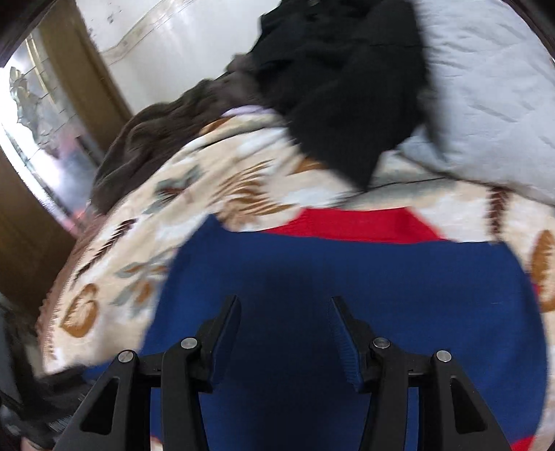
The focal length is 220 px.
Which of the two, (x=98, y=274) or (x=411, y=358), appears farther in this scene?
(x=98, y=274)

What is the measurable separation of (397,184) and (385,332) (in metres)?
0.20

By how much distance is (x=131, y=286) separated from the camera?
27.8 centimetres

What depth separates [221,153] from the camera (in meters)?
0.42

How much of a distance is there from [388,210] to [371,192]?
5.9 cm

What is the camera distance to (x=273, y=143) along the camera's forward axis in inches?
16.28

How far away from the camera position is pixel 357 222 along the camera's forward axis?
228 millimetres

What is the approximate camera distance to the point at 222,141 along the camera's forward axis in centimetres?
43.8

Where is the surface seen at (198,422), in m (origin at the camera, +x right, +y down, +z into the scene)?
(-0.022, 0.053, 0.040)

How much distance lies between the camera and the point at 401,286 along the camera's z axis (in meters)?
0.16

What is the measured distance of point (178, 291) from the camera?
202 mm

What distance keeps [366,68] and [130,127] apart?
23.39 inches

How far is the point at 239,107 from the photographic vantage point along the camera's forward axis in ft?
1.46

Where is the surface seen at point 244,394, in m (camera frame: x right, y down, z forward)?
(-0.026, 0.126, 0.131)

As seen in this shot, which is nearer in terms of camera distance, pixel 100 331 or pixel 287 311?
pixel 287 311

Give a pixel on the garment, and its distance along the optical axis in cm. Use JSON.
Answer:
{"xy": [349, 276], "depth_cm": 18.0}

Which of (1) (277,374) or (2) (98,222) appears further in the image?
(2) (98,222)

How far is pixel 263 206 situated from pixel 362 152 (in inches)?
5.99
